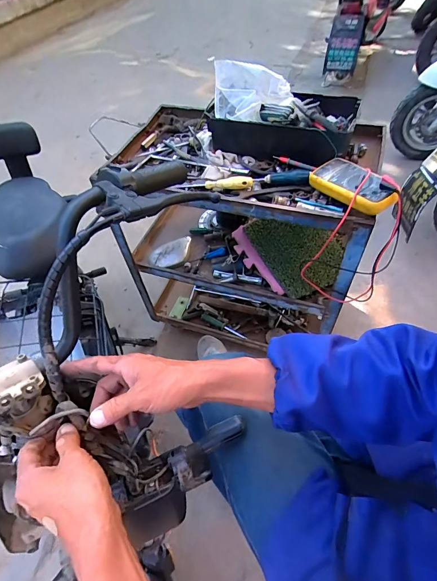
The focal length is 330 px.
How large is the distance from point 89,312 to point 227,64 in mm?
716

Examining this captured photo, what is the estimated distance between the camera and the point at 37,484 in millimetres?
322

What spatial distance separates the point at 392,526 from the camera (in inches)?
14.42

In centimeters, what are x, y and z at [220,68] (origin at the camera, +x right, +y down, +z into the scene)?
(0.5, -51.4, 75.5)

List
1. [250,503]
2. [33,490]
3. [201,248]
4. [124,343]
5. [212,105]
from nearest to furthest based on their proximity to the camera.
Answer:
[33,490] < [250,503] < [212,105] < [201,248] < [124,343]

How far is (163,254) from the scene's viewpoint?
1.012m

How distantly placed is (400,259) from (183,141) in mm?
1030

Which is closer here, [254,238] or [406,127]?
[254,238]

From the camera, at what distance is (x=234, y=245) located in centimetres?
101.5

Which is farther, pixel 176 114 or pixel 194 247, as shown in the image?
pixel 194 247

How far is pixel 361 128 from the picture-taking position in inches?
32.40

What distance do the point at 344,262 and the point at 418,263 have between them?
0.878m

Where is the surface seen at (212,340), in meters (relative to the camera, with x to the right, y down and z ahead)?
(-0.020, 0.167, 1.094)

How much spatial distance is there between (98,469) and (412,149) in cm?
209.8

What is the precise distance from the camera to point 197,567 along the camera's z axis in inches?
33.56

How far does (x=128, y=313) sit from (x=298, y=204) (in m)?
0.904

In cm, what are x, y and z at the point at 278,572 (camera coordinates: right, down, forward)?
(7.2, 34.0, 39.8)

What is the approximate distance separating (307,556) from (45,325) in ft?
1.315

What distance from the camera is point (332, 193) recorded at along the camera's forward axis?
668 millimetres

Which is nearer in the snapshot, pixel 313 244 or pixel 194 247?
pixel 313 244

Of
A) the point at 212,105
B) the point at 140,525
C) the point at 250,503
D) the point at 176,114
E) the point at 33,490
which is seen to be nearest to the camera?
the point at 33,490

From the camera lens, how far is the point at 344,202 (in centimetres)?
65.3

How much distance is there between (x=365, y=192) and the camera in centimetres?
61.6
